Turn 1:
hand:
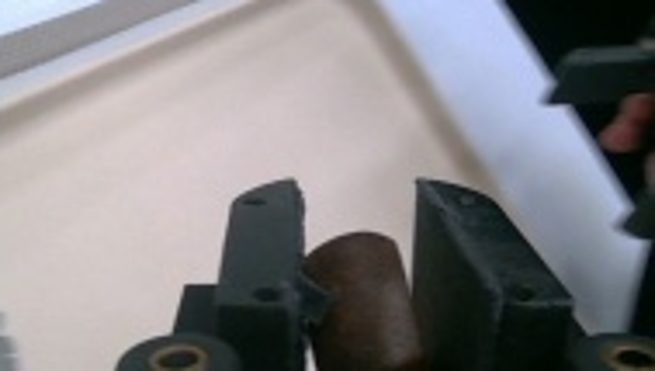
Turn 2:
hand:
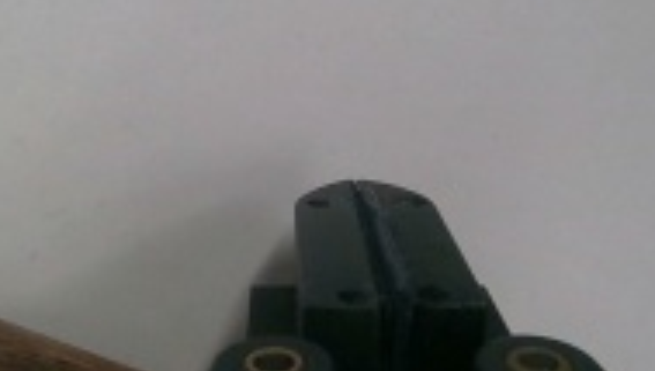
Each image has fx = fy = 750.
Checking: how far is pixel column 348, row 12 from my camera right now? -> 0.129 metres
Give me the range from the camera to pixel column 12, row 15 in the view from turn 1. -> 0.210 metres
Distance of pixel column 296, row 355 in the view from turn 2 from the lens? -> 0.071 metres
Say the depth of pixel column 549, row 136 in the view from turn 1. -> 0.494 metres
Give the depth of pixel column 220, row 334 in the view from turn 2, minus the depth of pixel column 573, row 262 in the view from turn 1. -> -0.341 metres
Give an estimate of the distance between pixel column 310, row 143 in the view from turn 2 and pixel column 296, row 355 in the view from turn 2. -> 0.052 metres
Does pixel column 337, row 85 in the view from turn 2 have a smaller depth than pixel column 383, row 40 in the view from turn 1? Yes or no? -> yes
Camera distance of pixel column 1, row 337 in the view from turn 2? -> 0.074 metres
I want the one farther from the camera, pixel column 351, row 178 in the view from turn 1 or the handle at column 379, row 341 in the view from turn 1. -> pixel column 351, row 178 in the view from turn 1
